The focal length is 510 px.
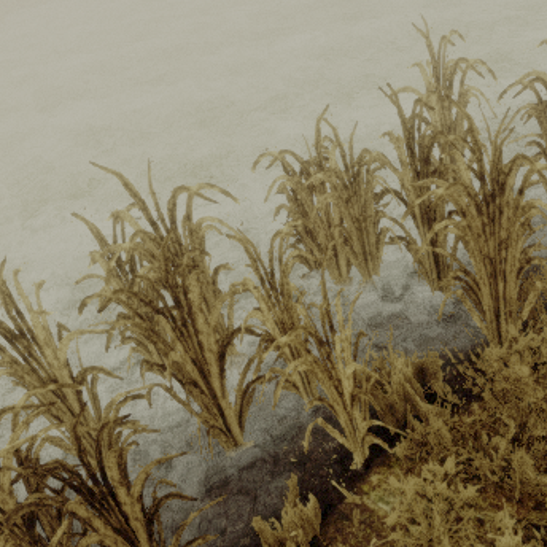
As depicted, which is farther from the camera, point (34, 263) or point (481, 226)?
point (34, 263)

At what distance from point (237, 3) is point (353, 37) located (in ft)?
24.5

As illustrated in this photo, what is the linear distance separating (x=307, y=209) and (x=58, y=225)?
15.8ft

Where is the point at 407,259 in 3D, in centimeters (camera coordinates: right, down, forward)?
(132, -16, 495)

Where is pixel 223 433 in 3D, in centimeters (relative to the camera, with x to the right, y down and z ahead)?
(-32, 102, 366)

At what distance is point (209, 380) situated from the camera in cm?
347

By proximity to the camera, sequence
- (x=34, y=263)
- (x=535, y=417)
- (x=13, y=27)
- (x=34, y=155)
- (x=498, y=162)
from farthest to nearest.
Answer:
(x=13, y=27), (x=34, y=155), (x=34, y=263), (x=498, y=162), (x=535, y=417)

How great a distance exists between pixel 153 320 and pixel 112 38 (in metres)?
16.3

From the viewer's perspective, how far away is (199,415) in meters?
3.30

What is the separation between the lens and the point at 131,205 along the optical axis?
4010mm

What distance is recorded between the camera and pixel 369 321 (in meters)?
4.45

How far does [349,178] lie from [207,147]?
5028mm

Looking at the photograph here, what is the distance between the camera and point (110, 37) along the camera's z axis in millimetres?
17377

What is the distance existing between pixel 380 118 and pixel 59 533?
22.7ft

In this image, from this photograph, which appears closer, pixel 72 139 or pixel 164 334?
pixel 164 334

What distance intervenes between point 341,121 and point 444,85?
11.8 ft

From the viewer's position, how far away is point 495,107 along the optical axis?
23.3ft

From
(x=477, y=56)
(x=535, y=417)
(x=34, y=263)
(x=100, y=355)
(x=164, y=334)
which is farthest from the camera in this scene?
(x=477, y=56)

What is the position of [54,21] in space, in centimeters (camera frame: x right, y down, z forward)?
(-1004, -1161, 2221)

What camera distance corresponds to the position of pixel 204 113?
9996mm

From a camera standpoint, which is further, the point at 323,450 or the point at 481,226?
the point at 323,450

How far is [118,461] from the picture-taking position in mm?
2815

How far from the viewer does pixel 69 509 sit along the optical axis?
246cm
